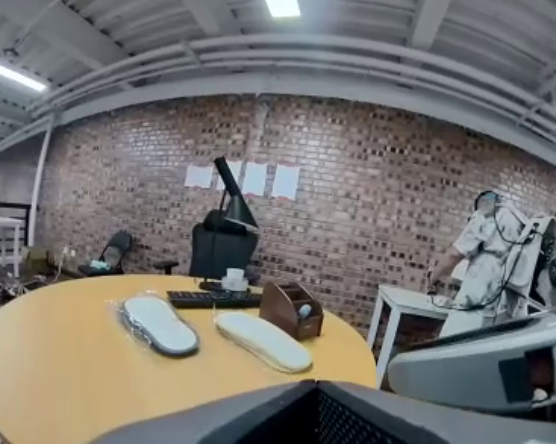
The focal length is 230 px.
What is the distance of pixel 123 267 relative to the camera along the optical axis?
2.45m

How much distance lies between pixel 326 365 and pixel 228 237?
1486 millimetres

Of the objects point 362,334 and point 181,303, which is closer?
point 181,303

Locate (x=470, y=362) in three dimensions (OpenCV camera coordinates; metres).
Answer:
(0.090, 0.063, 0.070)

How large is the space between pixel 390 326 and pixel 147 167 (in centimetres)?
283.4

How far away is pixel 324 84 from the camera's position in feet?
6.89

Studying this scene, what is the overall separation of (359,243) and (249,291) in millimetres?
1241

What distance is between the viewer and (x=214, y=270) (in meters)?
1.70

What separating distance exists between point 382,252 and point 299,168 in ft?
3.41

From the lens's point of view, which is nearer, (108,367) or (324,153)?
(108,367)

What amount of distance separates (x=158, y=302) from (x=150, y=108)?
115.23 inches

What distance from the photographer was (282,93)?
2194mm

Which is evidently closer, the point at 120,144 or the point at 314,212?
the point at 314,212

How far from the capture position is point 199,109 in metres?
2.42

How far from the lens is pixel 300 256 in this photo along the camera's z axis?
1.97 m

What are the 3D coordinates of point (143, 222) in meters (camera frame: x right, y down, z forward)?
(-1.493, -0.044, 2.427)

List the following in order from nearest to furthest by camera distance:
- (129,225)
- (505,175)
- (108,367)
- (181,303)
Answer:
1. (108,367)
2. (181,303)
3. (505,175)
4. (129,225)

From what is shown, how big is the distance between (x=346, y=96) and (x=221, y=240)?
1.72m

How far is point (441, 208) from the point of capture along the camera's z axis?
5.645ft

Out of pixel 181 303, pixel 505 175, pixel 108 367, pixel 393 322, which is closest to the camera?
pixel 108 367

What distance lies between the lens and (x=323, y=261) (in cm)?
191.3

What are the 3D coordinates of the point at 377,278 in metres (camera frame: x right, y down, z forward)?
(0.853, 0.462, 1.781)

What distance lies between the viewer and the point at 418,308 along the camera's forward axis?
1.14 metres
